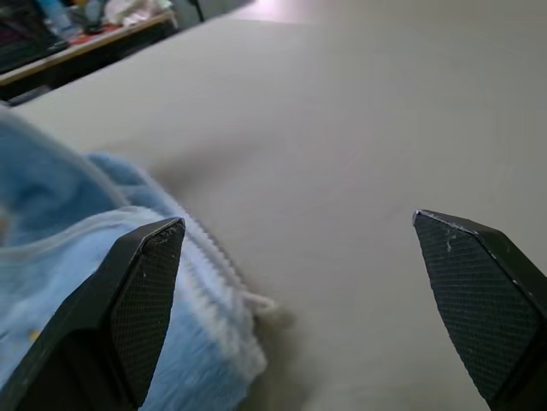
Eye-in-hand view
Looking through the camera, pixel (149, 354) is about 7.4 centimeters away.
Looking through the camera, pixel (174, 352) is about 12.1 centimeters away.
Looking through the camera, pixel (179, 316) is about 12.9 centimeters away.
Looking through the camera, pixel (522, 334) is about 6.1 centimeters away.
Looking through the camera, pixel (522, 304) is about 6.1 centimeters away.
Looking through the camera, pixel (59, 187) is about 22.0 centimeters away.
